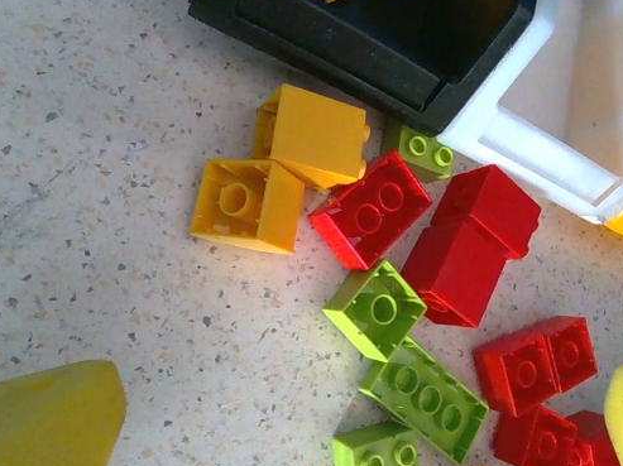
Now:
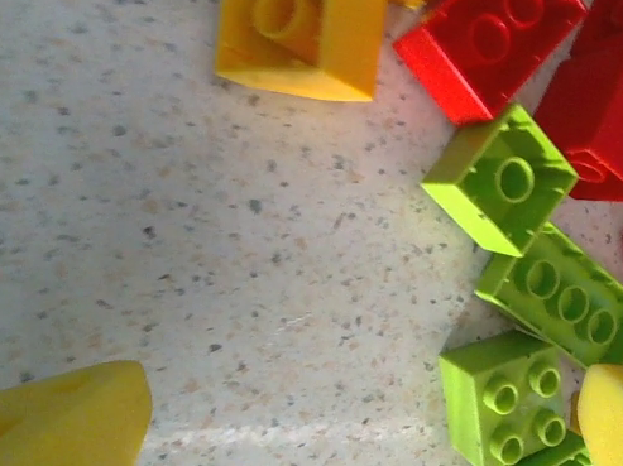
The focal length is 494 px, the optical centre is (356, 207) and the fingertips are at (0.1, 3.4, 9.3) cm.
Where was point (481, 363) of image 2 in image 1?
[359, 440]
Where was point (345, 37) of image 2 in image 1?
[275, 217]
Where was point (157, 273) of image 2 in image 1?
[134, 365]
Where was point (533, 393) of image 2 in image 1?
[396, 463]
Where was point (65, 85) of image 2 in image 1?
[90, 236]
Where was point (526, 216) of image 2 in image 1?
[391, 334]
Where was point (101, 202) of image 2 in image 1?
[102, 314]
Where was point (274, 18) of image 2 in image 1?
[232, 203]
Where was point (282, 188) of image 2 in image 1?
[226, 309]
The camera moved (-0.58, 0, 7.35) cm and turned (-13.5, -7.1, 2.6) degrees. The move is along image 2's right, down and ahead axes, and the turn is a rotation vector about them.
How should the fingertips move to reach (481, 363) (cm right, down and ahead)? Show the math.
Same point in image 1: (359, 440)
Lens distortion: small
Without the rotation = (359, 440) rotated by (13.5, 7.1, -2.6) degrees = (426, 309)
Parallax in x = 426 − 481 = -55 px
Pixels from centre = 426 − 356 = 70 px
Depth = (focal length × move right − pixels from centre × move ahead) ÷ parallax = (494 × (-0.58) − 70 × 7.35) ÷ (-55) = (-286.52 − 514.5) ÷ (-55) = -801.02 ÷ (-55) = 14.6 cm
Right of the camera = (x − centre x) × depth ÷ focal length = (481 − 356) × 14.6 ÷ 494 = 3.7 cm
Down from the camera = (y − centre y) × depth ÷ focal length = (363 − 207) × 14.6 ÷ 494 = 4.6 cm
Offset = (right, down, depth) − fingertips = (3.7, 4.6, 14.6) − (0.1, 3.4, 9.3) = (3.6, 1.2, 5.3) cm
Between the fingers? no
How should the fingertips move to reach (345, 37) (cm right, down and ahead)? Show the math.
Same point in image 1: (275, 217)
Lens distortion: small
Without the rotation = (275, 217) rotated by (13.5, 7.1, -2.6) degrees = (334, 102)
Parallax in y = 102 − 37 = 65 px
Pixels from centre = 102 − 207 = -105 px
Depth = (focal length × move down − pixels from centre × move ahead) ÷ parallax = (494 × 0 − (-105) × 7.35) ÷ 65 = (0 − (-771.75)) ÷ 65 = 771.75 ÷ 65 = 11.9 cm
Right of the camera = (x − centre x) × depth ÷ focal length = (345 − 356) × 11.9 ÷ 494 = -0.3 cm
Down from the camera = (y − centre y) × depth ÷ focal length = (37 − 207) × 11.9 ÷ 494 = -4.1 cm
Offset = (right, down, depth) − fingertips = (-0.3, -4.1, 11.9) − (0.1, 3.4, 9.3) = (-0.4, -7.5, 2.6) cm
Between the fingers? no
